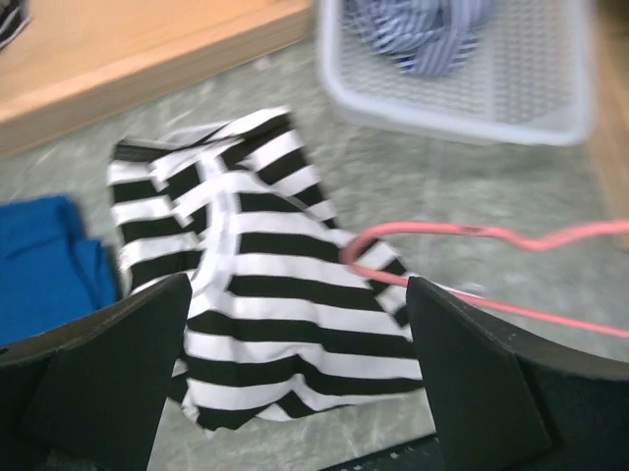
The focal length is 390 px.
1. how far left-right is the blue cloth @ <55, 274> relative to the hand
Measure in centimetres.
Left by 20.5 centimetres
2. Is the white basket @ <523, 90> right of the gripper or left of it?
Right
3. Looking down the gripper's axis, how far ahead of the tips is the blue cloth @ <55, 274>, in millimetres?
About 90 millimetres
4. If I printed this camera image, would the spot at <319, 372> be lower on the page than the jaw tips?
Yes
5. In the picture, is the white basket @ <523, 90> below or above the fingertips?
Above
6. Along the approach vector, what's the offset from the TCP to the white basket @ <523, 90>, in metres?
About 0.316 metres
